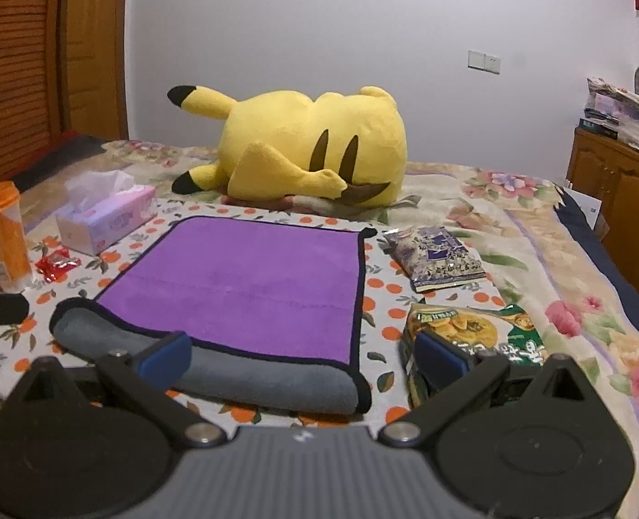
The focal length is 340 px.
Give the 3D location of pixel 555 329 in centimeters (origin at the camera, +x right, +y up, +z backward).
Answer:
(29.2, -8.7, -33.9)

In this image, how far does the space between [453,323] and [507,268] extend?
0.886 ft

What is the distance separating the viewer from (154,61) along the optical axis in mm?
1517

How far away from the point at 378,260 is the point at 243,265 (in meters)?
0.179

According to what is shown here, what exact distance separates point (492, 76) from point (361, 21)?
0.691 metres

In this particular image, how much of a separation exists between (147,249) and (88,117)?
154.2cm

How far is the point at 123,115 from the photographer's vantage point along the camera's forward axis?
1.627 meters

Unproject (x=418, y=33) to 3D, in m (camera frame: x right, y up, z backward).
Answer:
(0.484, 1.065, -1.297)

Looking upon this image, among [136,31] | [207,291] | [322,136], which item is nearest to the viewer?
[207,291]

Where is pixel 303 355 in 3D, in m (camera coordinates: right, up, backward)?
(-0.013, -0.085, -0.293)

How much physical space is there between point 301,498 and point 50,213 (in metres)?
0.725

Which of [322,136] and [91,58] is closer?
[322,136]

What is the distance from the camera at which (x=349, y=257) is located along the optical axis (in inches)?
17.66

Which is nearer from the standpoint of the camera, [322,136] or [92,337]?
[92,337]

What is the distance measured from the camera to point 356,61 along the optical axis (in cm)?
141.8

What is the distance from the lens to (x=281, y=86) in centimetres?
152.8

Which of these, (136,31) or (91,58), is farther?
(136,31)

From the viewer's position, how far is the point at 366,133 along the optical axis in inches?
22.67

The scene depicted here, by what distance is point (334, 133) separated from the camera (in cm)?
59.3

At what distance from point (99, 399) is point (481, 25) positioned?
183.4cm

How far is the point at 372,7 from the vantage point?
1.267 metres

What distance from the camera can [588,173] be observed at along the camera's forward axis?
123.6 cm

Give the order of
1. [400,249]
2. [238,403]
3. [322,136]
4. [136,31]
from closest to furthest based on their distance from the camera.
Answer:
[238,403]
[400,249]
[322,136]
[136,31]
